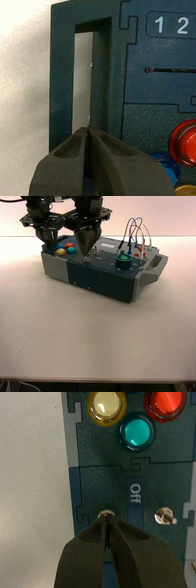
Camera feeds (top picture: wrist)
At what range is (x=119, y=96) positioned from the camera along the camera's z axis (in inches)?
4.65

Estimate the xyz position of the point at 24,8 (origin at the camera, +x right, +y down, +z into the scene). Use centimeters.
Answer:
(-6.7, -8.3, 17.4)

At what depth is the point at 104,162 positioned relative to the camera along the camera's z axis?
0.307 ft

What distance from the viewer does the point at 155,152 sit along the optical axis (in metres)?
0.13

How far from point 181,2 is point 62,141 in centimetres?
10.3

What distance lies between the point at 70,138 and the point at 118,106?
0.112 ft

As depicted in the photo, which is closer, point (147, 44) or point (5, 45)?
point (147, 44)

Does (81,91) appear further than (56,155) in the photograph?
Yes

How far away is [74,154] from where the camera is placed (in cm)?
9.1

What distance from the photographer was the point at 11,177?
0.20m

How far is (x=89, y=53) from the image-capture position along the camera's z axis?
19.1 cm

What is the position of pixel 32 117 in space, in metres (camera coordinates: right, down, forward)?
(-0.065, 0.019, 0.191)

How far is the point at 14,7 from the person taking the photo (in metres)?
0.17

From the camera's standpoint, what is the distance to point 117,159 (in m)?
0.09

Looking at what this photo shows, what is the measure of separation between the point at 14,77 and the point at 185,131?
0.492ft

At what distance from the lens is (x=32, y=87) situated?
0.19 m

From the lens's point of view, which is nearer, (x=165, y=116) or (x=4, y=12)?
(x=165, y=116)

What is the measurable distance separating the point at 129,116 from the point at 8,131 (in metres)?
0.13

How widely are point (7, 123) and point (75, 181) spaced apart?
0.14m

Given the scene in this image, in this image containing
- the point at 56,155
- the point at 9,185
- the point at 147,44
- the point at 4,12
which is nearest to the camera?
the point at 56,155

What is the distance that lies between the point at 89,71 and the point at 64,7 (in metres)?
0.09

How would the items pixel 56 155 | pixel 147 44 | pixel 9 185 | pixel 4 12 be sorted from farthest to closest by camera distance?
pixel 9 185 → pixel 4 12 → pixel 147 44 → pixel 56 155

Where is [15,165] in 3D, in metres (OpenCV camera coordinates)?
(-0.085, 0.070, 0.195)
